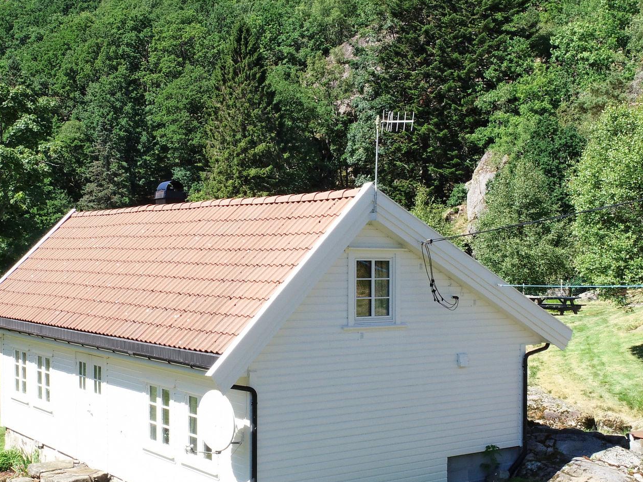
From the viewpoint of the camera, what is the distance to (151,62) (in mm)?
72143

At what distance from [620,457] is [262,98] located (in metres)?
39.6

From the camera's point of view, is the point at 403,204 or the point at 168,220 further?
the point at 403,204

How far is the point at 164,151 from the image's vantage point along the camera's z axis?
61.6m

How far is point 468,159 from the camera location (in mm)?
48504

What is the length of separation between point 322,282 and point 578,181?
17370 millimetres

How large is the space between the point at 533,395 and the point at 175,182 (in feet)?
138

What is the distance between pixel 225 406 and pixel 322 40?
2549 inches

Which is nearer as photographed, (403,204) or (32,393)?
(32,393)

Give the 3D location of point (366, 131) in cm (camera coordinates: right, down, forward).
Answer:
(297, -742, 5072)

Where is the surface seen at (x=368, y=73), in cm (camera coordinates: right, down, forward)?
(335, -1222, 5492)

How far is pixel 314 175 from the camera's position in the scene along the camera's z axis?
2151 inches

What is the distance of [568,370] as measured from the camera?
24.3 m

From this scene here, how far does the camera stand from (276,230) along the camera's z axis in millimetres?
11730

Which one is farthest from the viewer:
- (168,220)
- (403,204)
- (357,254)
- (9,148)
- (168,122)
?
(168,122)

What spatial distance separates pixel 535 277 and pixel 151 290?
67.5ft

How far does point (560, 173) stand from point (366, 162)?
16.7 meters

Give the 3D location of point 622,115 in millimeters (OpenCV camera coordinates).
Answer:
(10071, -4206, 25885)

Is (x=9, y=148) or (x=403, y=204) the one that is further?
(x=403, y=204)

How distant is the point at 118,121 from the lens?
2476 inches

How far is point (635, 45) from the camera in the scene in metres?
41.7

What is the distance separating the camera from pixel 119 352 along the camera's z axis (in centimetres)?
1135

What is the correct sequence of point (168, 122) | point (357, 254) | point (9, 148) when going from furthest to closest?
point (168, 122) → point (9, 148) → point (357, 254)
